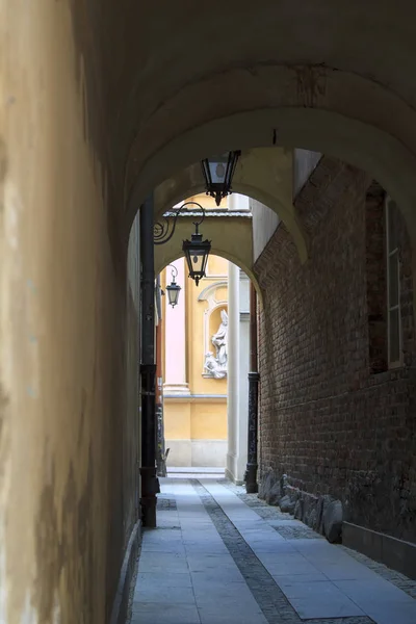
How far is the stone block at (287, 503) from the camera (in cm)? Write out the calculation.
Edge pixels: (287, 495), (287, 513)
Actual size ≈ 24.6 cm
Size in pixels = 513 - 495 = 18 px
Focal length ≈ 860 px
Distance from the camera = focal length × actual size / size in pixels = 860 × 24.6 / 18 = 1175.3 cm
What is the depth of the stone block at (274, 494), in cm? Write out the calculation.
Edge pixels: (278, 480), (274, 505)
Actual size ≈ 38.4 cm
Size in pixels = √((278 - 274)² + (505 - 480)²) = 25 px
Distance from the camera = focal length × actual size / size in pixels = 860 × 38.4 / 25 = 1321.0 cm
